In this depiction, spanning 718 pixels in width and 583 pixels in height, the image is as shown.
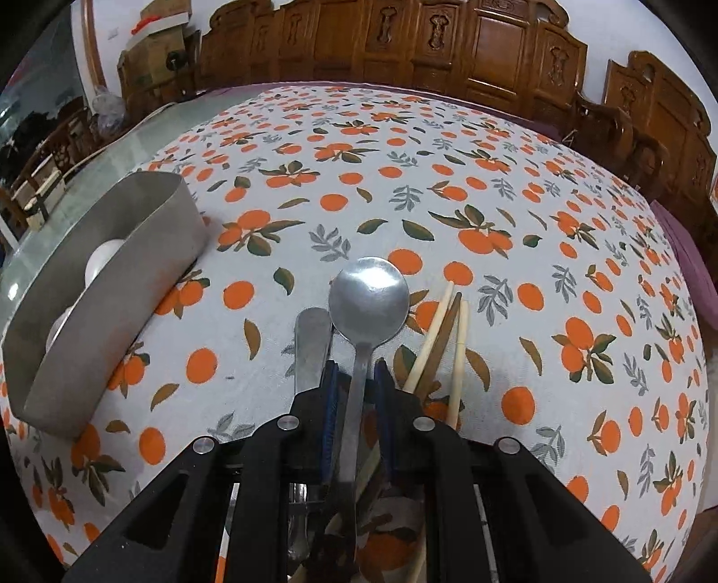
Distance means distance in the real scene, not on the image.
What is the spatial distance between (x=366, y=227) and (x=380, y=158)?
0.362 ft

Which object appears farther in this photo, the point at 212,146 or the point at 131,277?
the point at 212,146

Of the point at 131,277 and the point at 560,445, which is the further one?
the point at 131,277

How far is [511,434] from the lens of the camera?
4.34 inches

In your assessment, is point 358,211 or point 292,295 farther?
point 358,211

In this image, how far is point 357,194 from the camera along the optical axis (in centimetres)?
21.2

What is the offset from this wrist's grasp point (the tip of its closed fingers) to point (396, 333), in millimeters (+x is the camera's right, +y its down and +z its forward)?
(19, -21, 11)

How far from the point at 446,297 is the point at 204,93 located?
1.882m

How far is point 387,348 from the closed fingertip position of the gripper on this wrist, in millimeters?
22

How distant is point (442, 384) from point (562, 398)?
0.248 ft

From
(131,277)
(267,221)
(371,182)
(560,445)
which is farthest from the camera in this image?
(371,182)

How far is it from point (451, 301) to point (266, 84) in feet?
4.986

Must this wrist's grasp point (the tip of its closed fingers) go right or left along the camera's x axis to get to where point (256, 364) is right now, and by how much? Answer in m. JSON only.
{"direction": "left", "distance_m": 0.053}

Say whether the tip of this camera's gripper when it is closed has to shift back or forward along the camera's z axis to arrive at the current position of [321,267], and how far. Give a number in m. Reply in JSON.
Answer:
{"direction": "forward", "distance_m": 0.040}

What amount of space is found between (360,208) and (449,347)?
0.402ft

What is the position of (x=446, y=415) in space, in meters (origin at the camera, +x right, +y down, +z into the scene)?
(0.042, 0.053, 0.118)

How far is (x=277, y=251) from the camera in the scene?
0.178 m

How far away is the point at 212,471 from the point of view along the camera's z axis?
5.5 cm

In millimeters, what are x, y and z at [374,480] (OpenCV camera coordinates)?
(7, 78, 103)

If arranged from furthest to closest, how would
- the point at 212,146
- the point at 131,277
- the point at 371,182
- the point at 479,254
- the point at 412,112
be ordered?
the point at 412,112, the point at 212,146, the point at 371,182, the point at 479,254, the point at 131,277

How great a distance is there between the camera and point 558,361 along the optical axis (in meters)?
0.130

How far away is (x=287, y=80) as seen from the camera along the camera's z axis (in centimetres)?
102.6

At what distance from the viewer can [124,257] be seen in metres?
0.116

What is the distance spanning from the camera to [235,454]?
0.216 feet

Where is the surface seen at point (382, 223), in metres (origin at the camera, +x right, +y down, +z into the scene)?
(0.018, -0.056, 0.191)

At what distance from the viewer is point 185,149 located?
31.1 centimetres

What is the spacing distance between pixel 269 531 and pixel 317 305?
0.123 metres
